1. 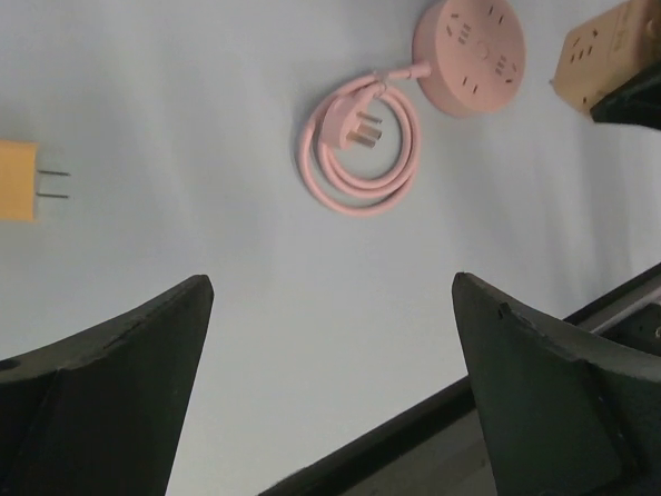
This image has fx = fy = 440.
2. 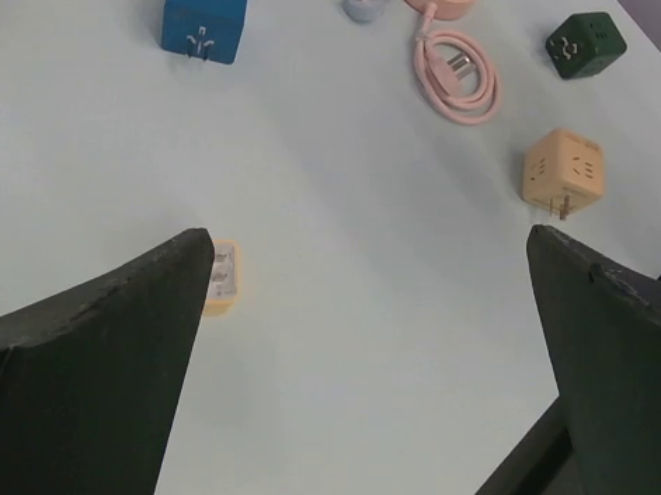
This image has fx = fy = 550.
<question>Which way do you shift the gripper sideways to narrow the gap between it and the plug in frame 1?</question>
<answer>right</answer>
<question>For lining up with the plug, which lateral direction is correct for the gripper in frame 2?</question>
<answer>left</answer>
